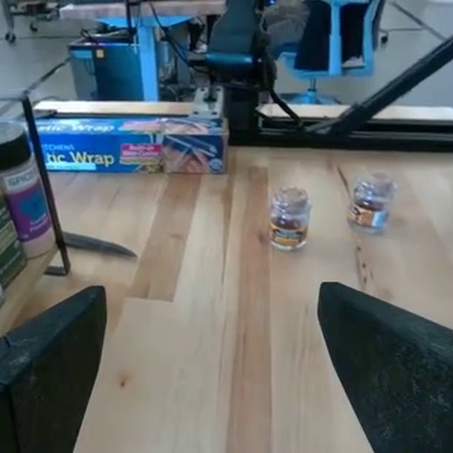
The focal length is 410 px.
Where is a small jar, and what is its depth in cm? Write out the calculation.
Location: (291, 206)
Edge pixels: (289, 250), (291, 187)
Size in pixels = sqrt((291 - 289)**2 + (250 - 187)**2) = 63 px
Real size ~ 6.4 cm
Depth = focal length * real size / size in pixels = 410 * 6.4 / 63 = 41.7 cm
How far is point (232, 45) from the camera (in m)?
0.53
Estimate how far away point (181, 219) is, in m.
0.48
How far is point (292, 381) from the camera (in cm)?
30.4
